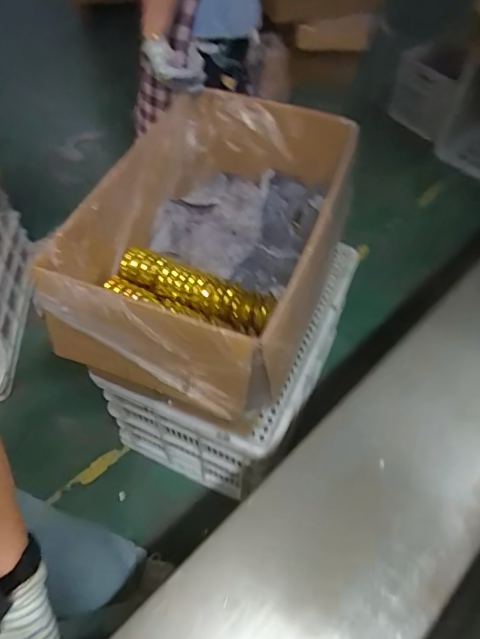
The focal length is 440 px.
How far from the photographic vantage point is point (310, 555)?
0.560 metres

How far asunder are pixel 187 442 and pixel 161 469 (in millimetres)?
251

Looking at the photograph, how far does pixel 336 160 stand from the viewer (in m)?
1.012

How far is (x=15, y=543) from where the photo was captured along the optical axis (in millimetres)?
404

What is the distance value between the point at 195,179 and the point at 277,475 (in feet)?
2.757

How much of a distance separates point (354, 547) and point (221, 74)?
1.109 m

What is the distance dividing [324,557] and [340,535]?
35 millimetres

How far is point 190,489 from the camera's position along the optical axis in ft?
4.124

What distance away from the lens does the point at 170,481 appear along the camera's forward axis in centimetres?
127.4

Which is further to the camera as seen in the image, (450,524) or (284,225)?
(284,225)

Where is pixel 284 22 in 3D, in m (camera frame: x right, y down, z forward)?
(0.222, -1.464, 2.192)

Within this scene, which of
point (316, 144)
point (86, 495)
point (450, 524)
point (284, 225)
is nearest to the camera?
point (450, 524)

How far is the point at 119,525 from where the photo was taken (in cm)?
118.5

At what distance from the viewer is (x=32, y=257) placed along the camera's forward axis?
73.5 centimetres

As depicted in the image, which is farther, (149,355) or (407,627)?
(149,355)

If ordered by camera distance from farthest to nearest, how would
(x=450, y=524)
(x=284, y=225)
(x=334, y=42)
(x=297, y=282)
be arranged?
(x=334, y=42)
(x=284, y=225)
(x=297, y=282)
(x=450, y=524)

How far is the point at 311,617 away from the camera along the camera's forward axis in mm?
524

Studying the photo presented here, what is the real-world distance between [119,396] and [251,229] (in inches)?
20.03

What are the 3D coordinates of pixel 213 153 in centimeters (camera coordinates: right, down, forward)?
(-6.5, -41.0, 109.4)

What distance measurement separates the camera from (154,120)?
1.296 meters

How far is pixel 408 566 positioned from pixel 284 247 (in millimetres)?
734

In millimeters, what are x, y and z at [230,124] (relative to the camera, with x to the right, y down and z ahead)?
(-23, -458, 1040)

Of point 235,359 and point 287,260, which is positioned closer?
point 235,359
